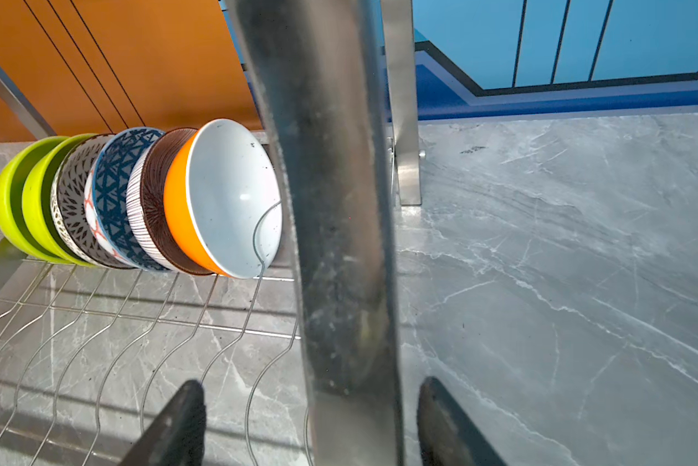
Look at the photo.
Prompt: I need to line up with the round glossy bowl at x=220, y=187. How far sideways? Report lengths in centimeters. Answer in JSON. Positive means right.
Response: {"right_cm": -7.4}

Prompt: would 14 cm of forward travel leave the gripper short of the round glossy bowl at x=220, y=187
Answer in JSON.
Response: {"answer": true}

